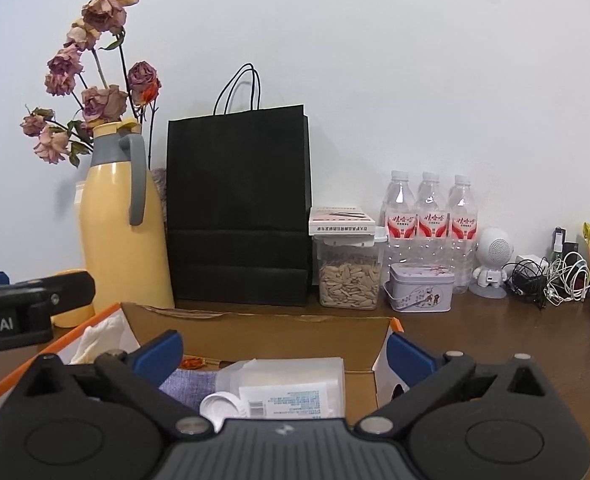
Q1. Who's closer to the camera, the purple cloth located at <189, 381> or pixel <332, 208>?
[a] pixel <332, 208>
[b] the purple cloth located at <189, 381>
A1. [b] the purple cloth located at <189, 381>

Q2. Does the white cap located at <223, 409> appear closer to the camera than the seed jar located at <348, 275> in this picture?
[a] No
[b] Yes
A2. [b] Yes

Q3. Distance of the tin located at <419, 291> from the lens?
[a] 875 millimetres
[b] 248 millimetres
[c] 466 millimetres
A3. [c] 466 millimetres

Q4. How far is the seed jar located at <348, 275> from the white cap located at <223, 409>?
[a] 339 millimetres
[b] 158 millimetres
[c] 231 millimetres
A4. [a] 339 millimetres

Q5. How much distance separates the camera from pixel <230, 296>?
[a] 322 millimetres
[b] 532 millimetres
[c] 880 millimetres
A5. [b] 532 millimetres

